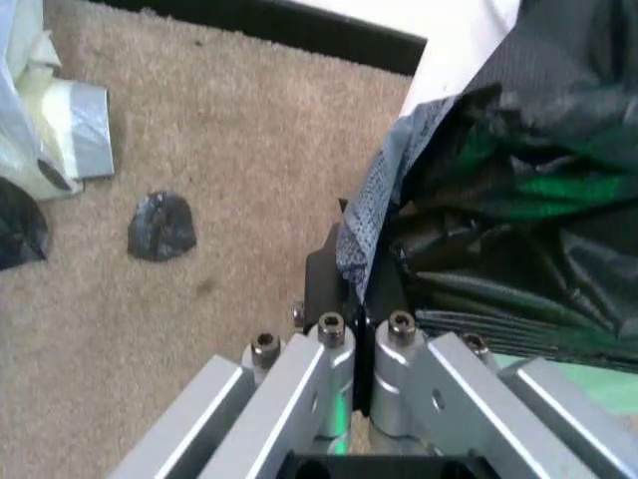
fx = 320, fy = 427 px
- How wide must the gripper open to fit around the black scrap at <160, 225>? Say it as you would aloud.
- Sixty-two millimetres.
